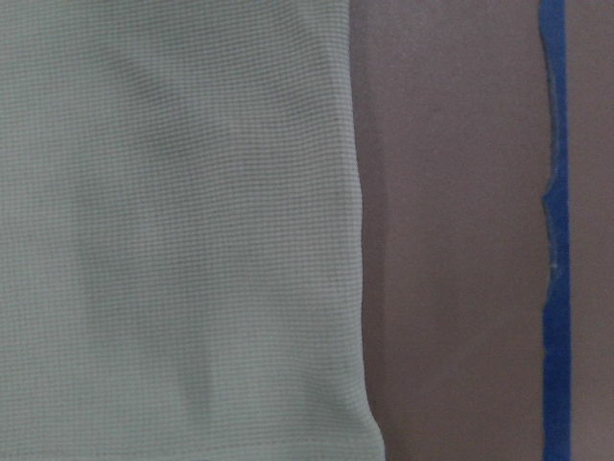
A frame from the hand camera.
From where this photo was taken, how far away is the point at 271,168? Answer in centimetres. I'd say 17.1 cm.
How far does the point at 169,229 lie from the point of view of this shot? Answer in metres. About 0.173 m.
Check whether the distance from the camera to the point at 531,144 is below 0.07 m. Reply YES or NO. NO.
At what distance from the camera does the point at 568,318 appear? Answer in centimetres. Approximately 16.5 cm.
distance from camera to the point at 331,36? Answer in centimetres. 17.0 cm, roughly.
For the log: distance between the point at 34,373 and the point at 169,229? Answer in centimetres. They're about 7.7 cm apart.
